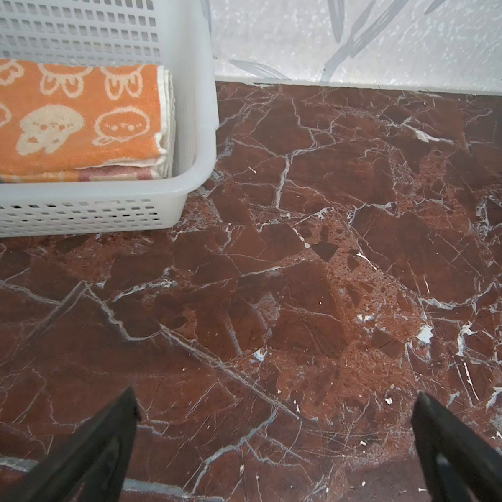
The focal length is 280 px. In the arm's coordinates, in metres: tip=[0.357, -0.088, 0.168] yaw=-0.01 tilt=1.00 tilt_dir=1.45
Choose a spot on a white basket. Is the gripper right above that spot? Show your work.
White basket: pixel (64, 32)
Spot straight below the gripper: (237, 420)
Offset right in the image ≈ -0.214 m
Offset up in the image ≈ 0.346 m
Image right, in the arm's axes = (cos(yaw), sin(yaw)) = (cos(-0.01), sin(-0.01)) = (1.000, -0.010)
Image up, in the arm's axes = (-sin(yaw), cos(yaw)) = (0.010, 1.000)
Move = offset right × image right + offset up × image up = -0.214 × (1.000, -0.010) + 0.346 × (0.010, 1.000) = (-0.211, 0.348) m
New position = tip + move = (0.357, -0.088) + (-0.211, 0.348) = (0.146, 0.260) m
Distance to move = √((-0.211)² + 0.348²) = 0.407 m
Lined up (within 0.02 m)? 0.407 ≥ 0.02, so no
